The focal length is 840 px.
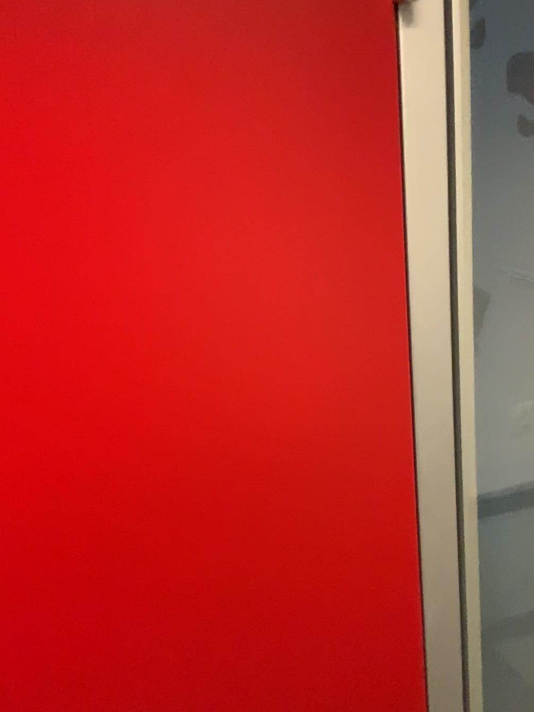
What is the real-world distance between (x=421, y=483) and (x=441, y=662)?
25 centimetres

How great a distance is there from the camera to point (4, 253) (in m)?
0.76

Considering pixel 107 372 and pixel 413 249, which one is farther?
pixel 413 249

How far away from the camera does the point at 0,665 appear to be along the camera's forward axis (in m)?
0.86

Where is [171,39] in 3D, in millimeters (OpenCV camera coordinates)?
(-84, -278, 755)

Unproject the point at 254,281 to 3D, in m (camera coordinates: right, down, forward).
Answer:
(-0.01, -0.07, 0.84)

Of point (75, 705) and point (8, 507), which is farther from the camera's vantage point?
point (75, 705)

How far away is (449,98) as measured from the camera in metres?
0.85

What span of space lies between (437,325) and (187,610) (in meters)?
0.41

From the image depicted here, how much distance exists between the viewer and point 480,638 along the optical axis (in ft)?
6.85

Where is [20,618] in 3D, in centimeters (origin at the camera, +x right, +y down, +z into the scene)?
(-25, 26, 85)

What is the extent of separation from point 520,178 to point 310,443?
3.49 ft

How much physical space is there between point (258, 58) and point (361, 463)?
43 centimetres

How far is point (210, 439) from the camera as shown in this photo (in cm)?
87

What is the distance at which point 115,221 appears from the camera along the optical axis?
780mm

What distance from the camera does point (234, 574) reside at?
0.92 metres

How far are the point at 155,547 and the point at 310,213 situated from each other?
0.38 metres

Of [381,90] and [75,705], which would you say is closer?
[381,90]

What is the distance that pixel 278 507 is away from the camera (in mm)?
912

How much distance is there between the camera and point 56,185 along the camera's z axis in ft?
2.48

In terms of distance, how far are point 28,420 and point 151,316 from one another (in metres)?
0.15
